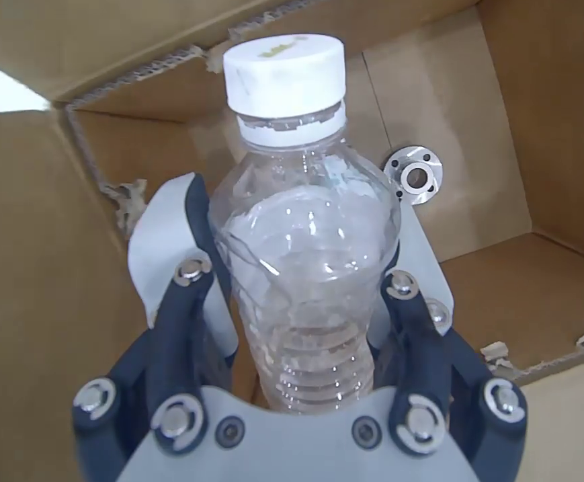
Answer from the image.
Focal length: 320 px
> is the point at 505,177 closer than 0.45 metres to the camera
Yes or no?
yes
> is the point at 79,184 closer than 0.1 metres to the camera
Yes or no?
no
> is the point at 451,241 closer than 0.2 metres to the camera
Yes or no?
no
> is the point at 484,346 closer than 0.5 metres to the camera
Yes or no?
yes
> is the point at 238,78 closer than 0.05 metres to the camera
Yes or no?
no
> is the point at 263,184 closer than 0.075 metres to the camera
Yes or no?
no
